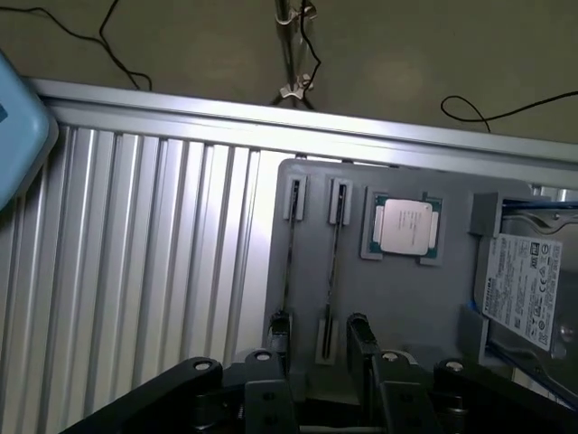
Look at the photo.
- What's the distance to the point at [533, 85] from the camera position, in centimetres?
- 113.6 centimetres
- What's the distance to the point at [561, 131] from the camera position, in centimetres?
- 113.0 centimetres
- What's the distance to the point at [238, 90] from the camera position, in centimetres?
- 114.9 centimetres
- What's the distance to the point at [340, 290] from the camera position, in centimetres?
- 29.2 centimetres
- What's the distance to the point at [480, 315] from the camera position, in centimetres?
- 26.6 centimetres
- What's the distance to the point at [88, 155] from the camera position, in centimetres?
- 30.5 centimetres
